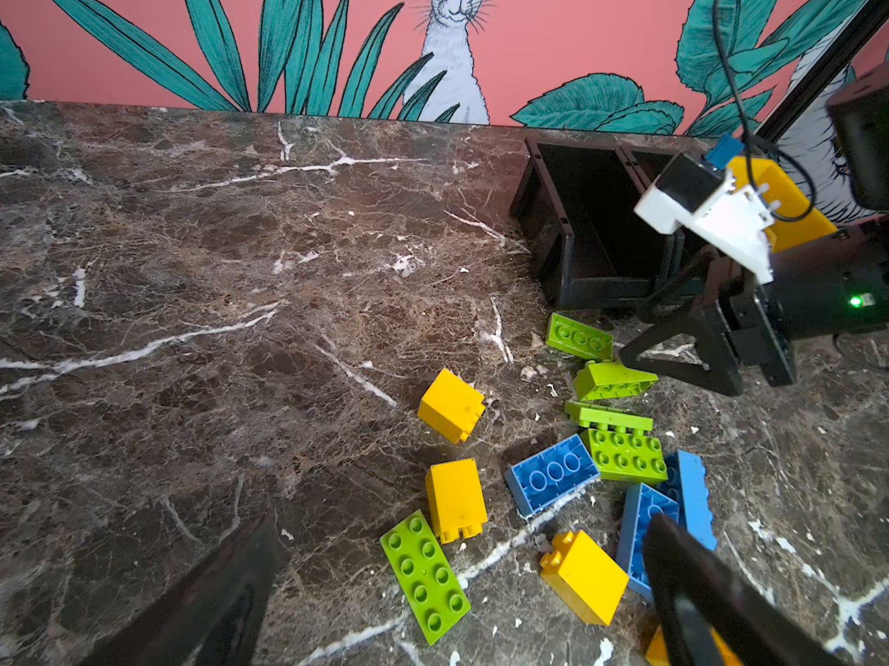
(1) Would a small pan to the left move the black bins near (598,290) closer to the edge of the picture?
Solution: yes
(2) Tapping the black bins near (598,290) on its right edge sends it which way, toward the centre or away from the centre of the image?
Solution: toward the centre
